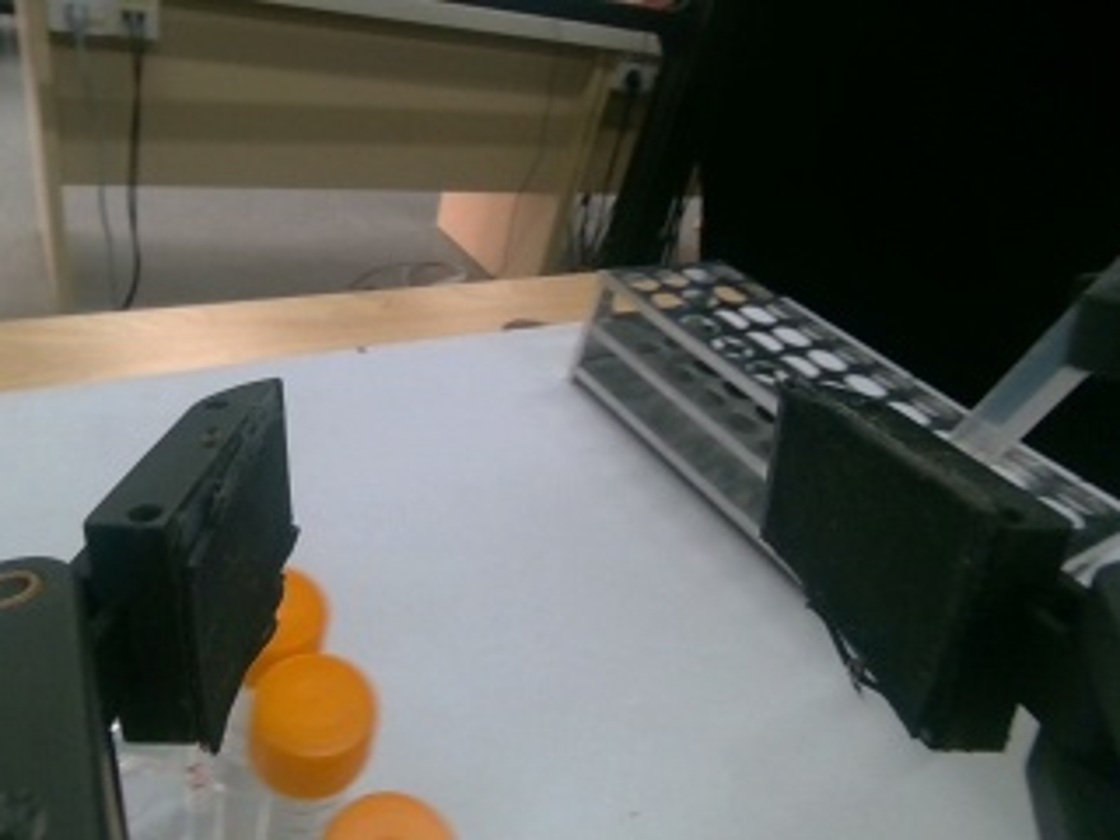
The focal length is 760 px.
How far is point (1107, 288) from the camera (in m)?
0.22
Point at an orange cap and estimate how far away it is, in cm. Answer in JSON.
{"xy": [313, 694], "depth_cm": 12.3}
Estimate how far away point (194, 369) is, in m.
0.43
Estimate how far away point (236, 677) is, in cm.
8.2
